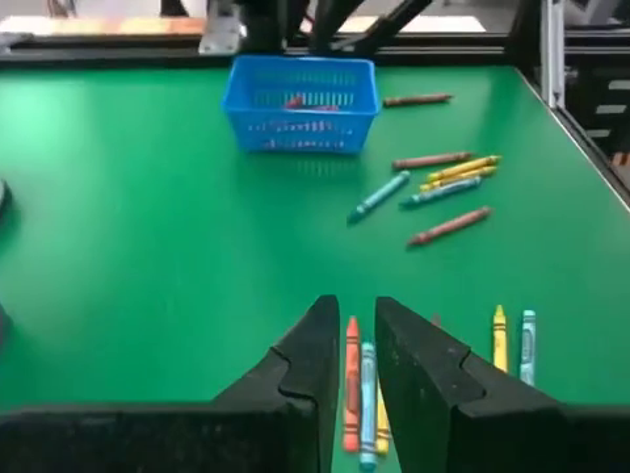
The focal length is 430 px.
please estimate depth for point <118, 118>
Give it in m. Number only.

0.484

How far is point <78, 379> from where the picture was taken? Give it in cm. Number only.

28.1

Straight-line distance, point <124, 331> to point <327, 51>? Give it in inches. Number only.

17.0

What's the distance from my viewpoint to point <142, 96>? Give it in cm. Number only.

51.7

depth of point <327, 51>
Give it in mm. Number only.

561

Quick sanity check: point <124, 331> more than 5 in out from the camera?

Yep.

